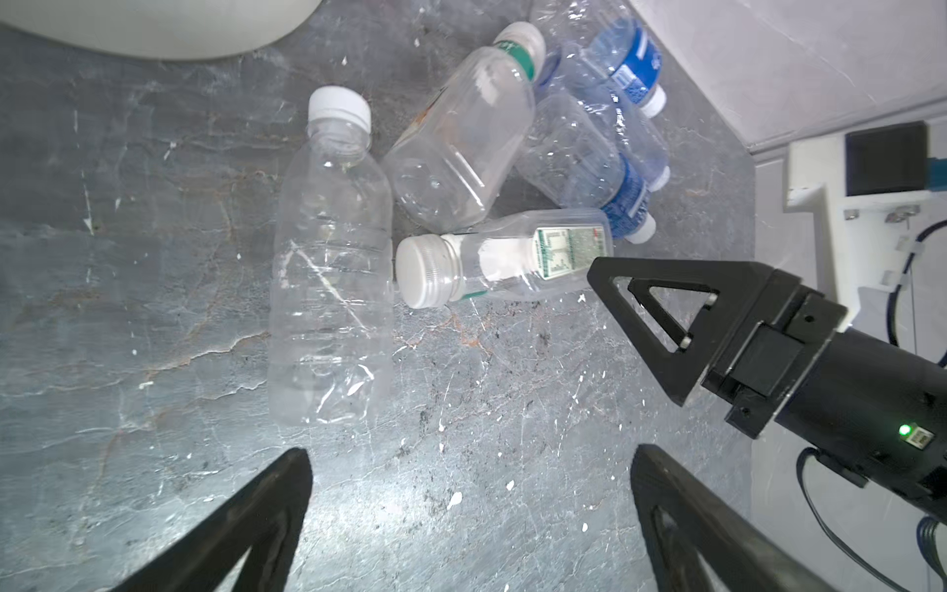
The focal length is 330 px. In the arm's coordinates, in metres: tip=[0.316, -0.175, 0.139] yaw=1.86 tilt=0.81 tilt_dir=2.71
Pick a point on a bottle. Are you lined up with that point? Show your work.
Bottle: pixel (330, 292)
Where the gripper would land, going straight down: (347, 393)
Error right in the image: about -0.022 m
Error up in the image: about 0.052 m
Image right, in the arm's axes = (cos(yaw), sin(yaw)) = (cos(1.86), sin(1.86)) = (-0.285, 0.958)
Image up, in the arm's axes = (-sin(yaw), cos(yaw)) = (-0.958, -0.285)
Move = error right * image right + error up * image up = -0.022 * (-0.285, 0.958) + 0.052 * (-0.958, -0.285) = (-0.044, -0.036) m
Goal = tip + move = (0.316, -0.175) + (-0.044, -0.036) = (0.272, -0.211) m
Distance to move = sqrt((-0.044)^2 + (-0.036)^2) = 0.057 m
Lined up (within 0.02 m)? 0.057 >= 0.02, so no
